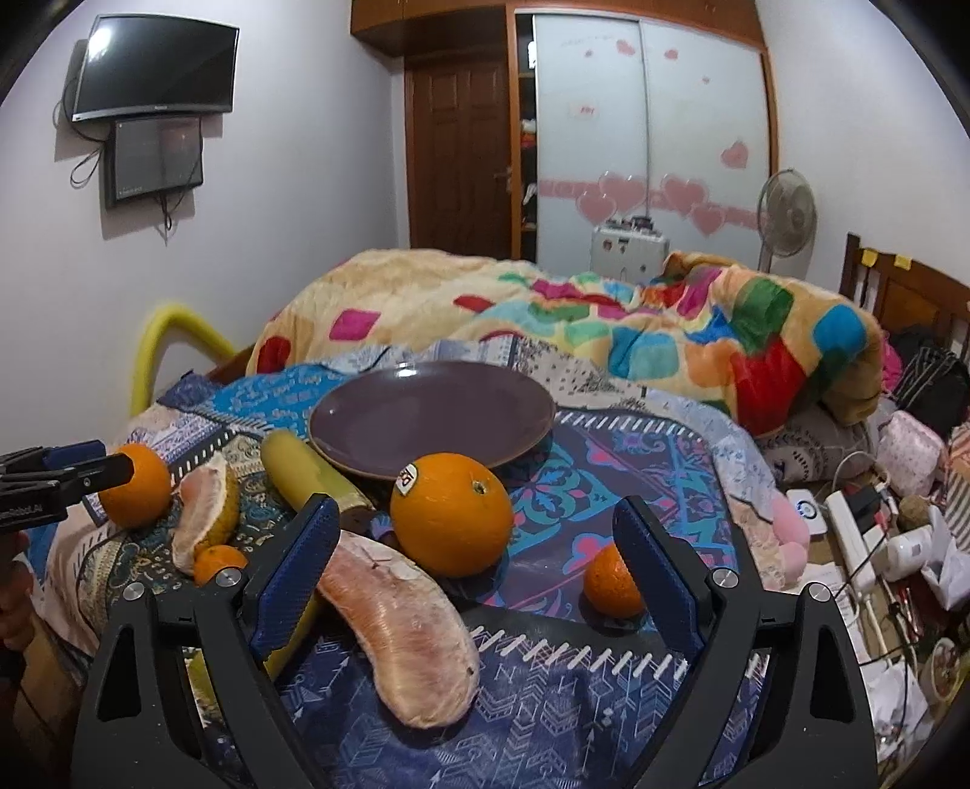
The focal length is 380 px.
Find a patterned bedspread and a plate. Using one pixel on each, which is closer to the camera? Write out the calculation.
Patterned bedspread: pixel (756, 346), depth ≈ 50.8 cm
Plate: pixel (379, 420), depth ≈ 30.4 cm
Compare the depths: 30.4 < 50.8
Answer: plate
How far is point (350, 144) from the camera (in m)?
1.82
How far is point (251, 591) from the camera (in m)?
0.06
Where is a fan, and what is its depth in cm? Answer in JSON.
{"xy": [776, 233], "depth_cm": 111.2}
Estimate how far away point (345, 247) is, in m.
2.04
